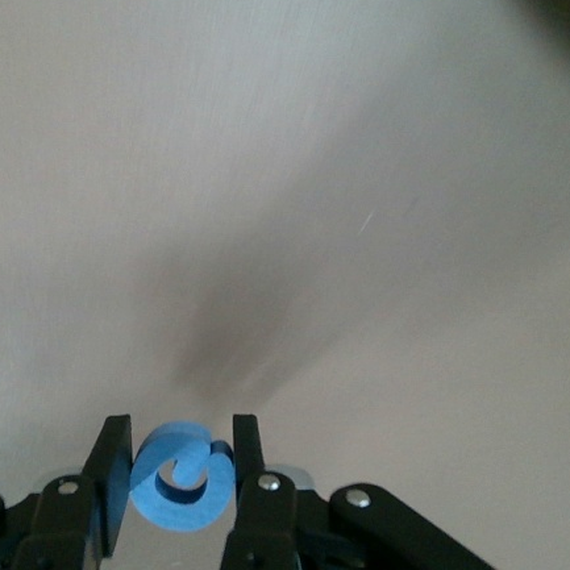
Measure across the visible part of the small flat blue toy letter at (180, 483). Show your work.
Physical size ≈ 3.1 cm
Endpoints: (159, 525), (207, 430)
Size in pixels = sqrt((207 - 159)^2 + (525 - 430)^2) = 106 px
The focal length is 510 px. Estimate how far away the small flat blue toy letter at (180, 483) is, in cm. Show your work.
Depth = focal length * physical size / size in pixels = 510 * 3.1 / 106 = 14.9 cm
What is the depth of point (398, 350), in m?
0.20
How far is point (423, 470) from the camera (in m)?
0.21
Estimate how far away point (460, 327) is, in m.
0.20
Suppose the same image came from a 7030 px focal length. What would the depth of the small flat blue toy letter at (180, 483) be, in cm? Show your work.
Depth = focal length * physical size / size in pixels = 7030 * 3.1 / 106 = 205.6 cm
